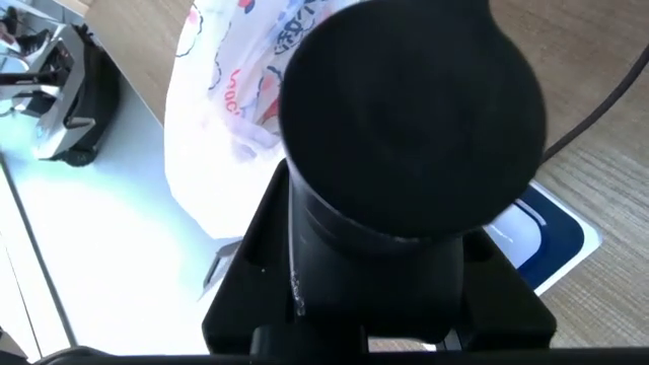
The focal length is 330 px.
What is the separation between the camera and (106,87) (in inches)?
59.30

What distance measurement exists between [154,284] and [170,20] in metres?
1.181

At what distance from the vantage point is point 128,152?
151.5 cm

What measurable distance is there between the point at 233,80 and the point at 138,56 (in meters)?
0.238

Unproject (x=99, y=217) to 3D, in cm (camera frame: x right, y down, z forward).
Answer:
(-106.8, 16.2, 156.2)

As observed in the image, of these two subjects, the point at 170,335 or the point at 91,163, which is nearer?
the point at 170,335

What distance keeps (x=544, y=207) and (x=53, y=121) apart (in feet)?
6.095

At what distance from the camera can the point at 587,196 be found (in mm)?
202

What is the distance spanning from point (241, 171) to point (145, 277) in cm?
133.9

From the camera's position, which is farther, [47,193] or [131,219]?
[47,193]

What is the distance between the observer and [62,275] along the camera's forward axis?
5.452 ft

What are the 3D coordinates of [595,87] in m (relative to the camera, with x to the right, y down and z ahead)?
(0.173, -0.061, 0.208)

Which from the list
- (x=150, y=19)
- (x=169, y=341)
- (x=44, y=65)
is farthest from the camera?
(x=44, y=65)

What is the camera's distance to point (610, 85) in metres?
0.204

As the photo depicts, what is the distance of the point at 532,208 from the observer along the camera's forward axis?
0.158 metres

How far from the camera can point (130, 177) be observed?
4.864ft

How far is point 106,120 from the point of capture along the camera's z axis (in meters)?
1.573

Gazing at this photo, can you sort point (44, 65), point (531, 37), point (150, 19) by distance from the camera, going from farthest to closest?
point (44, 65)
point (150, 19)
point (531, 37)

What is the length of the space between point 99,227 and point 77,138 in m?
0.425

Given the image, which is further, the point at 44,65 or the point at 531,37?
the point at 44,65

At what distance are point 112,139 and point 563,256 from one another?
1860 millimetres

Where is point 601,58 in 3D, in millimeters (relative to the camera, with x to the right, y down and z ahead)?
(178, -80, 209)

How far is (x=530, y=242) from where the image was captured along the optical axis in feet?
0.513
